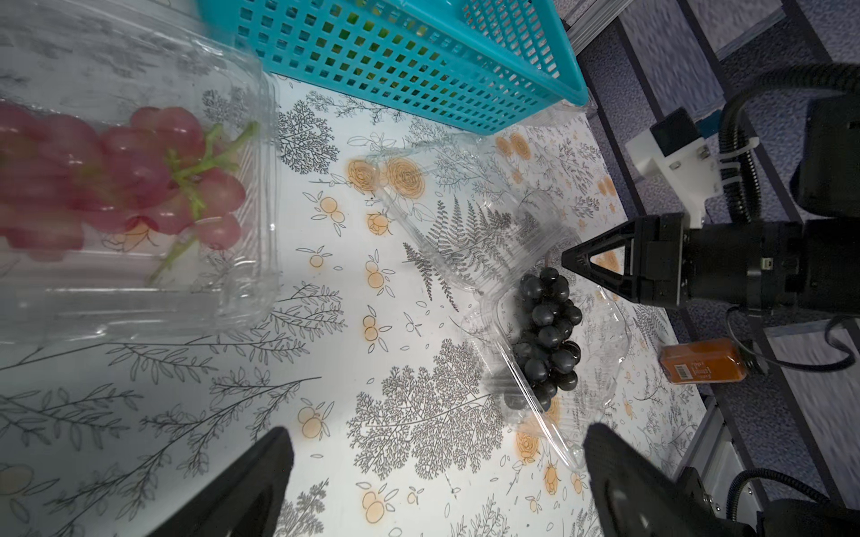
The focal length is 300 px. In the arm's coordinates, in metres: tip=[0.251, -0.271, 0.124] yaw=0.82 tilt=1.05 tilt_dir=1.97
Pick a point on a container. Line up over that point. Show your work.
Container: at (96, 60)
Spot straight below the gripper: (325, 430)
Offset right in the image ≈ -0.153 m
Offset up in the image ≈ 0.172 m
Image right, in the arm's axes = (cos(yaw), sin(yaw)) = (cos(0.82), sin(0.82)) = (0.682, 0.731)
Image up, in the arm's axes = (-sin(yaw), cos(yaw)) = (-0.731, 0.682)
Move = offset right × image right + offset up × image up = -0.153 × (0.682, 0.731) + 0.172 × (-0.731, 0.682) = (-0.230, 0.005) m
Goal = tip + move = (0.251, -0.271) + (-0.230, 0.005) = (0.021, -0.266) m
Length of the move = √((-0.230)² + 0.005²) = 0.230 m
Lined up before moving (within 0.02 m)? 0.230 ≥ 0.02, so no
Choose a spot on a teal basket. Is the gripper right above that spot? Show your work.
Teal basket: at (470, 64)
Spot straight below the gripper: (325, 430)
Offset right in the image ≈ 0.046 m
Offset up in the image ≈ 0.241 m
Image right, in the arm's axes = (cos(yaw), sin(yaw)) = (cos(0.82), sin(0.82)) = (0.682, 0.731)
Image up, in the arm's axes = (-sin(yaw), cos(yaw)) = (-0.731, 0.682)
Move = offset right × image right + offset up × image up = 0.046 × (0.682, 0.731) + 0.241 × (-0.731, 0.682) = (-0.145, 0.198) m
Goal = tip + move = (0.251, -0.271) + (-0.145, 0.198) = (0.106, -0.073) m
Length of the move = √((-0.145)² + 0.198²) = 0.245 m
Lined up (within 0.02 m)? 0.245 ≥ 0.02, so no
